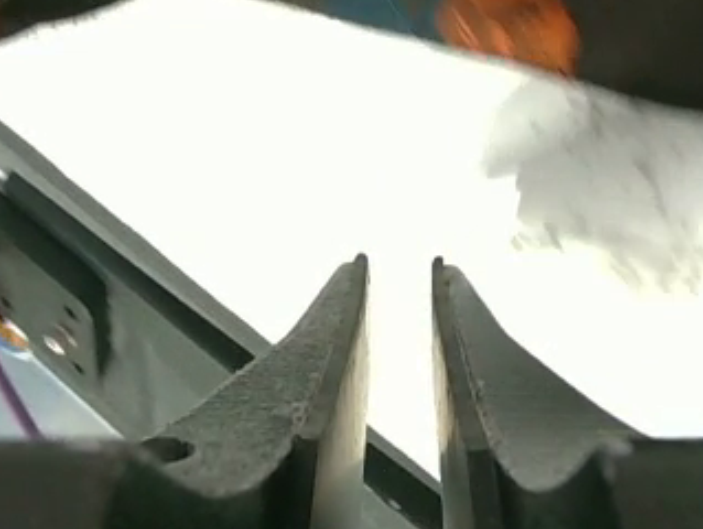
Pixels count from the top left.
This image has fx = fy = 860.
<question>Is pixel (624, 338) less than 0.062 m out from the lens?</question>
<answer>No.</answer>
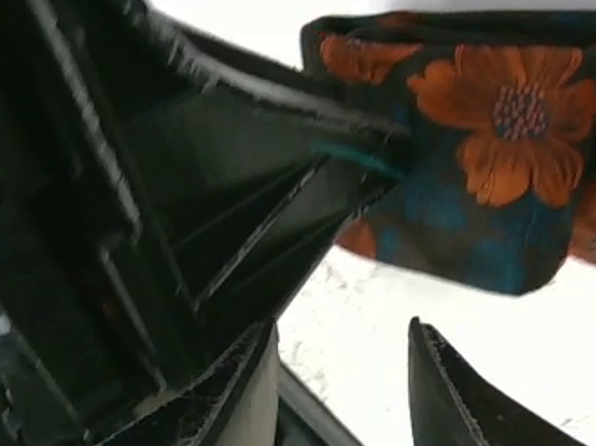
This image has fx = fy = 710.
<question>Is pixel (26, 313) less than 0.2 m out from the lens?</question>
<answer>Yes.</answer>
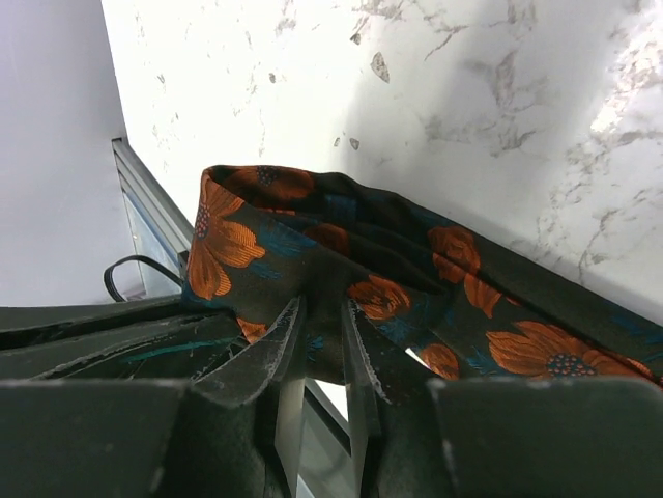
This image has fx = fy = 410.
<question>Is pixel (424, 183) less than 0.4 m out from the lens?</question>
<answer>Yes.</answer>
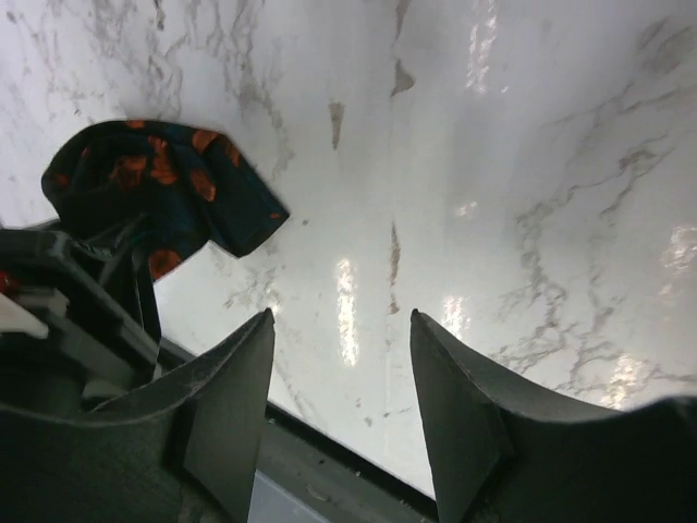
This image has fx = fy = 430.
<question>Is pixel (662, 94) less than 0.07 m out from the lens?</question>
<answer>No.</answer>
